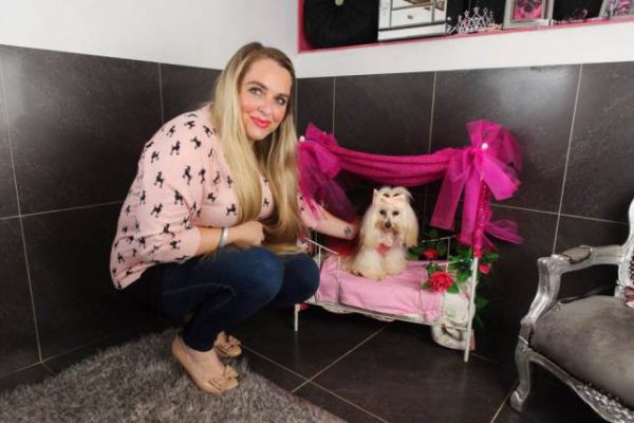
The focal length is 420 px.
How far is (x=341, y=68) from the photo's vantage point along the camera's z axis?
2.04 meters

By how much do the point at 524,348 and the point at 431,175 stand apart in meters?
0.64

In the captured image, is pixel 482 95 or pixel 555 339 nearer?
pixel 555 339

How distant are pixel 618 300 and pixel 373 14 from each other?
1.52 m

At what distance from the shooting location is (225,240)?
4.21 feet

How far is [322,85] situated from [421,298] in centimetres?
118

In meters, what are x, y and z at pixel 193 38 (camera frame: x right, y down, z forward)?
(-0.53, -0.74, 1.78)

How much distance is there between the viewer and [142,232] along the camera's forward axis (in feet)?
3.74

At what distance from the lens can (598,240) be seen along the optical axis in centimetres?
148

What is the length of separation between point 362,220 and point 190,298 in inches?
27.5

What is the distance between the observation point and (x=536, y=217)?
1.60 metres

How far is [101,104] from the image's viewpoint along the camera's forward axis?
1.54 metres

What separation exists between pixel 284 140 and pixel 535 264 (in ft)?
3.57

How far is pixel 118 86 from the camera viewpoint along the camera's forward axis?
157 centimetres

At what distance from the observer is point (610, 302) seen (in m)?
1.23

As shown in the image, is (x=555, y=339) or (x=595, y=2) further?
(x=595, y=2)

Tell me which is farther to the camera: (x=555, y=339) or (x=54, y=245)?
(x=54, y=245)

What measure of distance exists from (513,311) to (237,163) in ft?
4.16

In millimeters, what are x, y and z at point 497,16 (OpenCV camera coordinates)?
(722, -781, 1663)

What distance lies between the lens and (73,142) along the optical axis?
1.48 metres

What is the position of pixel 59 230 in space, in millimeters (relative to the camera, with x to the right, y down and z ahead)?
(-931, 67, 1503)
